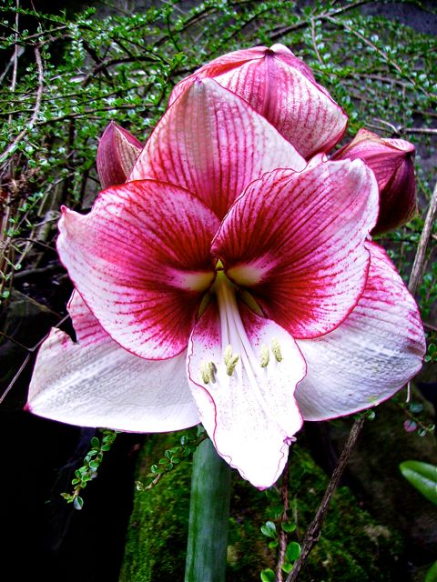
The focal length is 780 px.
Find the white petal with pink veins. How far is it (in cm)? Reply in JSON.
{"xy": [246, 390], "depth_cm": 34.1}
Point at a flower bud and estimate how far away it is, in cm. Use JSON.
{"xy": [279, 94], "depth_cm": 34.9}
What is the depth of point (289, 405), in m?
0.328
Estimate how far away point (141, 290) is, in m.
0.332
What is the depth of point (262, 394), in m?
0.339
